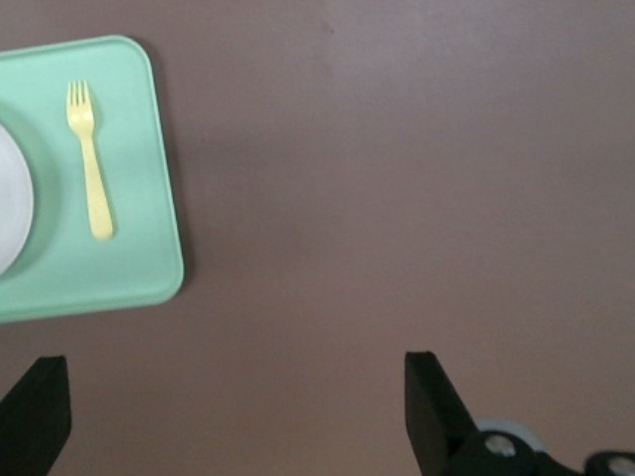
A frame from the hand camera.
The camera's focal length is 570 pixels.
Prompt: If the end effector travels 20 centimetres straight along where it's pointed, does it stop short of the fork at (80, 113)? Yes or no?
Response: Yes

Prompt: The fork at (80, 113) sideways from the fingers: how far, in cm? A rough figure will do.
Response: Left 18 centimetres

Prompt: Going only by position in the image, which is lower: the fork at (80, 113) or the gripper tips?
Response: The gripper tips

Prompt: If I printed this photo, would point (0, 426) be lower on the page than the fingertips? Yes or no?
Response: Yes

